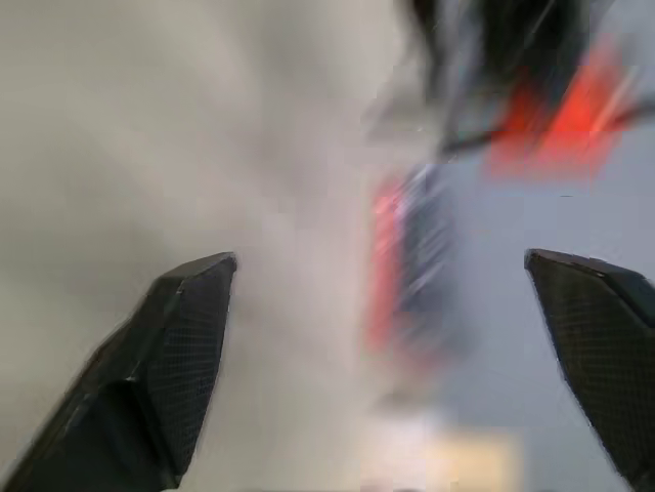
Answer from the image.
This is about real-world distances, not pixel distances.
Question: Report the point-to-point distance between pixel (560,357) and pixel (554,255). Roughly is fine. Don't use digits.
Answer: Two centimetres.

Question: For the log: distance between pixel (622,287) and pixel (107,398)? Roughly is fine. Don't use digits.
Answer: Eight centimetres.

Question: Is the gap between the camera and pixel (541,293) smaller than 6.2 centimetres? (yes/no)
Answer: No.

